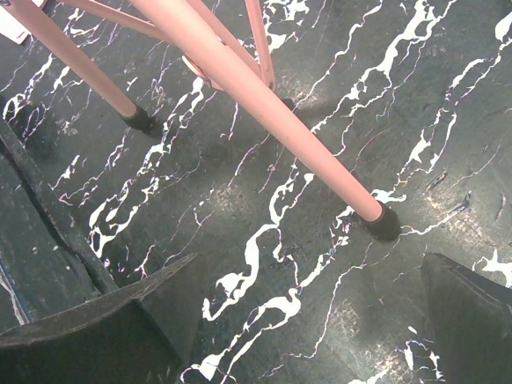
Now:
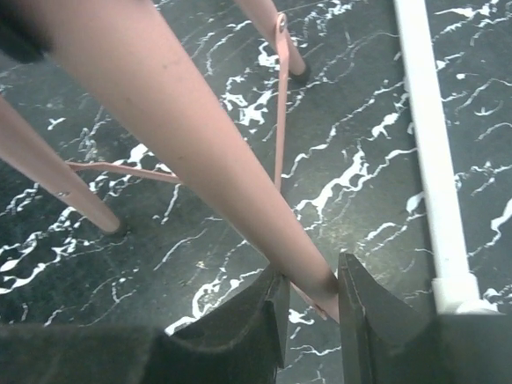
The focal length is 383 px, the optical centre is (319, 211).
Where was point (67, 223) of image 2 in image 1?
[150, 165]
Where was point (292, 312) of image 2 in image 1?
[378, 192]
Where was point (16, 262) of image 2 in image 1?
[116, 210]
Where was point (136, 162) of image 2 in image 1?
[198, 92]
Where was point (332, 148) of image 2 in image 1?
[388, 6]
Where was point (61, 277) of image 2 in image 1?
[151, 215]
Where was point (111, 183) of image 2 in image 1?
[180, 118]
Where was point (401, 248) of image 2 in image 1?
[501, 84]
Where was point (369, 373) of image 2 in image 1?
on the gripper
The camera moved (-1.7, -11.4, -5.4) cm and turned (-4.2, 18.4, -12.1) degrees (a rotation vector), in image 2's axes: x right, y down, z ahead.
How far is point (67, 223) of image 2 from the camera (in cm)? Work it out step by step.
Same point in image 1: (150, 165)
Lens distortion: small
With the camera's turn undone = (150, 165) rotated by (4.2, -18.4, 12.1) degrees = (-10, 64)
Disparity in y = 64 − 223 = -159 px
Pixels from centre = 64 − 211 = -147 px
Depth = (focal length × move down − pixels from centre × move ahead) ÷ disparity = (383 × (-11.4) − (-147) × (-5.4)) ÷ (-159) = (-4366.2 − 793.8) ÷ (-159) = -5160 ÷ (-159) = 32.5 cm
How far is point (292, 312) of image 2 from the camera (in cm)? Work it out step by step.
Same point in image 1: (378, 192)
Lens distortion: small
With the camera's turn undone = (378, 192) rotated by (4.2, -18.4, 12.1) degrees = (261, 163)
Disparity in y = 163 − 312 = -149 px
Pixels from centre = 163 − 211 = -48 px
Depth = (focal length × move down − pixels from centre × move ahead) ÷ disparity = (383 × (-11.4) − (-48) × (-5.4)) ÷ (-149) = (-4366.2 − 259.2) ÷ (-149) = -4625.4 ÷ (-149) = 31.0 cm
